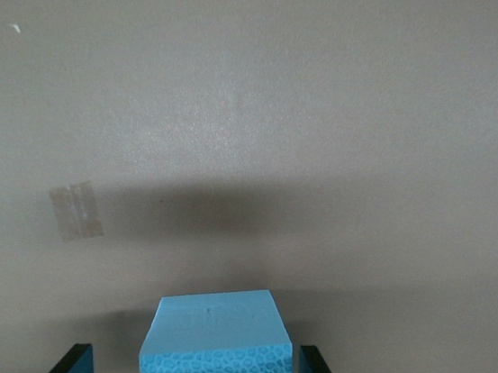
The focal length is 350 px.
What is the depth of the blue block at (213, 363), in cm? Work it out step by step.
Actual size ≈ 6.0 cm
Opposite edges: (139, 366), (291, 360)
Apparent size = √((291 - 139)² + (366 - 360)²) = 152 px
Depth = focal length × actual size / apparent size = 350 × 6.0 / 152 = 13.8 cm
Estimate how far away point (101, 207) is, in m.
0.183
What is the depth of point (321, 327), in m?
0.197
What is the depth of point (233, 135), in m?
0.178
